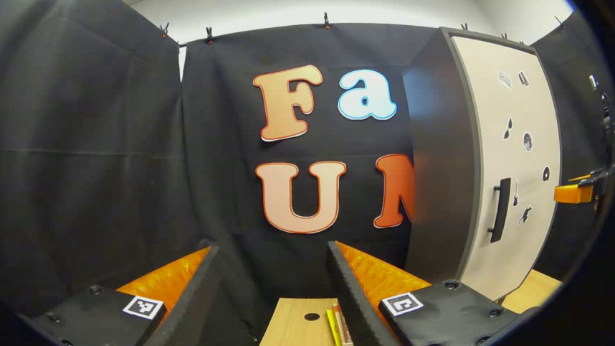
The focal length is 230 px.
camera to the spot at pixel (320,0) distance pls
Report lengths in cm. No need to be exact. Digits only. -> 123
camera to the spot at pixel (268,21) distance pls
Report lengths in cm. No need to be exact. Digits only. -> 96
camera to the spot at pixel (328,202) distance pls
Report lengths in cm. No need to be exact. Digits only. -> 87
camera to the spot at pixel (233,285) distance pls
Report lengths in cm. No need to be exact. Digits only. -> 91
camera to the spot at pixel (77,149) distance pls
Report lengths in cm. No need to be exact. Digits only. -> 34
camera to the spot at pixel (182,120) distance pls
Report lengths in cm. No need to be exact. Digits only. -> 86
